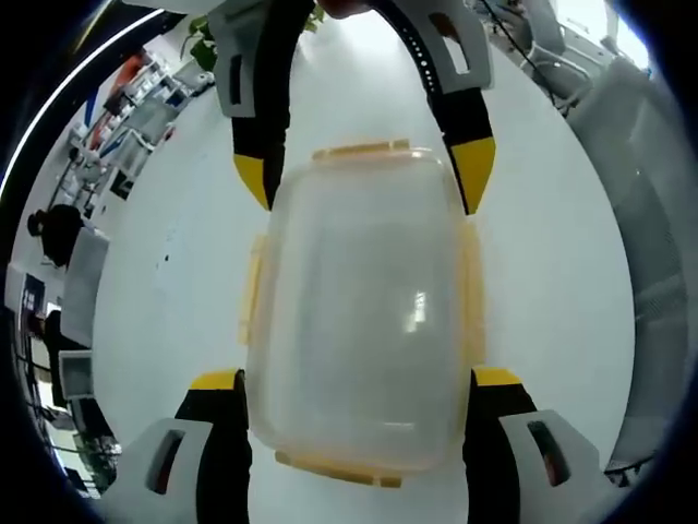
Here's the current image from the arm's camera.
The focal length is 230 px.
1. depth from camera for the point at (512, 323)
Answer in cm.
13.7
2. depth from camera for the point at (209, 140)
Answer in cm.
36.6
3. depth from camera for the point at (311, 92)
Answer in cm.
31.2
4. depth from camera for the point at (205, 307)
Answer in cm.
21.4
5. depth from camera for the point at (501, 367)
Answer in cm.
12.9
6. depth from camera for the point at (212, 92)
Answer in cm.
58.3
